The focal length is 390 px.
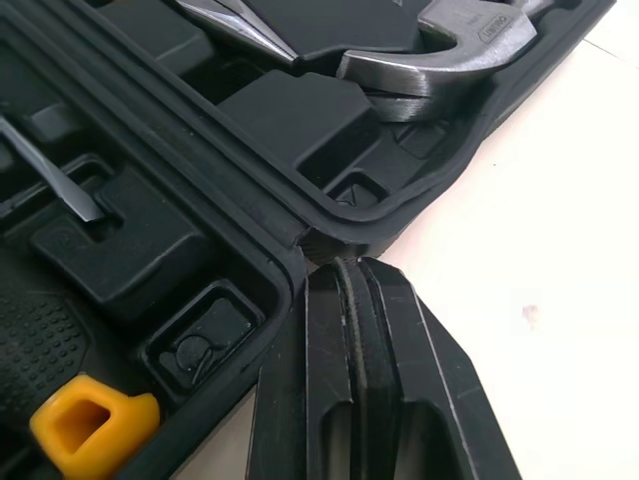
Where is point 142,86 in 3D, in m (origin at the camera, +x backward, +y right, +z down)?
(-0.121, -0.055, -0.047)

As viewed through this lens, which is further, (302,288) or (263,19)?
(263,19)

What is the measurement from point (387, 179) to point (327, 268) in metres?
0.05

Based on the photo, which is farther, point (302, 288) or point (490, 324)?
point (490, 324)

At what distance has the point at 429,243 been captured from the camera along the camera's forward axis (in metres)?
0.14

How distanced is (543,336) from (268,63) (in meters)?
0.13

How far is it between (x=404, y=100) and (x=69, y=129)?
10.7cm

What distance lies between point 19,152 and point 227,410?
9.6 cm

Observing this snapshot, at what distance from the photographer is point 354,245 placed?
103mm

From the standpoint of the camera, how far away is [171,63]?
5.17 inches

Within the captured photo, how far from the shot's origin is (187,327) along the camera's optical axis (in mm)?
108

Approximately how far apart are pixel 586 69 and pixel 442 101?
0.395 ft

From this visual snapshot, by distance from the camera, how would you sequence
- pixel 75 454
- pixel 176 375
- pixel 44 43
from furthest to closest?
1. pixel 44 43
2. pixel 176 375
3. pixel 75 454

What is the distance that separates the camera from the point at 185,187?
107 millimetres

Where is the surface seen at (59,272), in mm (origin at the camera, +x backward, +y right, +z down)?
(-100, -67, 9)

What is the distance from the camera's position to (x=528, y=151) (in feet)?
0.55

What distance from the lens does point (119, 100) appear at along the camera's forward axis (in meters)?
0.12

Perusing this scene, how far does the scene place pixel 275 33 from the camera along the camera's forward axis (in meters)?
0.14

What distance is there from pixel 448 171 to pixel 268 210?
5.4cm

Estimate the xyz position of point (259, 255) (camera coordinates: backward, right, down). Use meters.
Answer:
(-0.100, -0.016, 0.005)

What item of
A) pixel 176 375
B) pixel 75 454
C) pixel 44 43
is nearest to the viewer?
pixel 75 454

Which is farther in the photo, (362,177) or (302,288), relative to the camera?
(362,177)

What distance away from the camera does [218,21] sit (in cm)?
13.6
